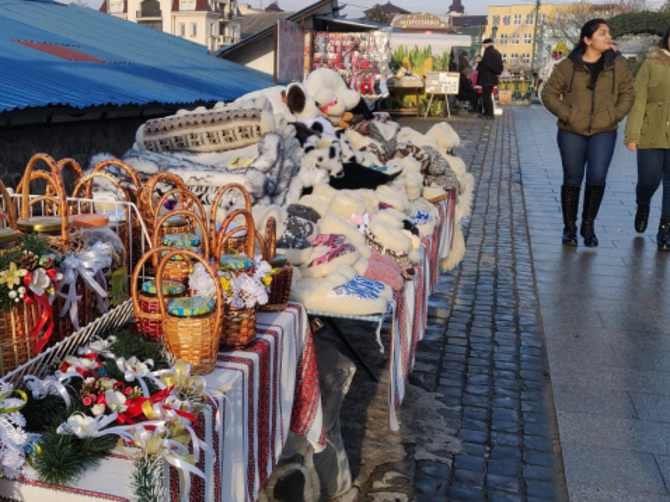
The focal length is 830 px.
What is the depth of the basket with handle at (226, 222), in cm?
330.5
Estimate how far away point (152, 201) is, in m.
3.292
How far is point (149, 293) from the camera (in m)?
2.615
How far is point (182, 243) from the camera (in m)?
2.869
